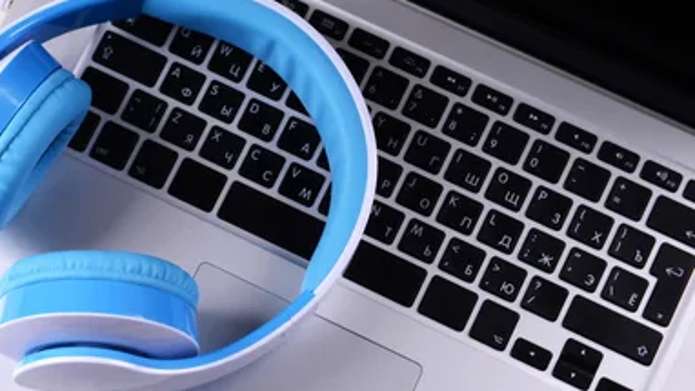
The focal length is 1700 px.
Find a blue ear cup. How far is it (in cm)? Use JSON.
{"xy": [97, 304], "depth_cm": 65.4}
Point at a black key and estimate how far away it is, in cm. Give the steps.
Position in the image: (273, 220)
Edge pixels: (224, 199), (419, 282)
Span in pixels = √((419 - 224)² + (282 - 199)²) = 212 px
Real span ≈ 9.1 cm
Distance from the camera = focal length × real span / span in pixels = 1700 × 9.1 / 212 = 73.0 cm
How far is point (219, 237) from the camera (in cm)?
73.1
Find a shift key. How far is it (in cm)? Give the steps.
Position in the image: (612, 330)
Edge pixels: (566, 311), (655, 351)
Span in pixels = √((655 - 566)² + (351 - 311)²) = 98 px
Real span ≈ 4.1 cm
Distance from the camera = focal length × real span / span in pixels = 1700 × 4.1 / 98 = 71.1 cm
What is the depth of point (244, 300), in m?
0.730
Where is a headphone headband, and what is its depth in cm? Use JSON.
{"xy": [268, 48], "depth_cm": 70.9}
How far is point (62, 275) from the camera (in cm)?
66.3
